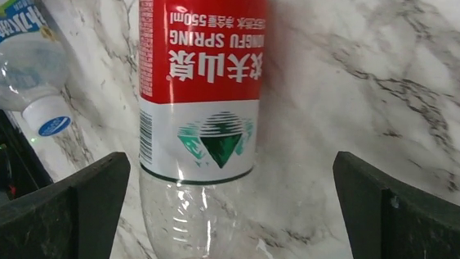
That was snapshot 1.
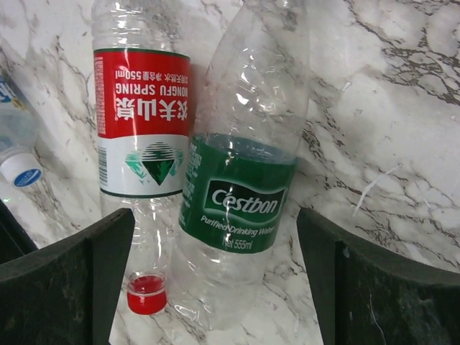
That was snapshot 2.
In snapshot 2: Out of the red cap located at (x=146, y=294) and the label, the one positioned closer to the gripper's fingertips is the label.
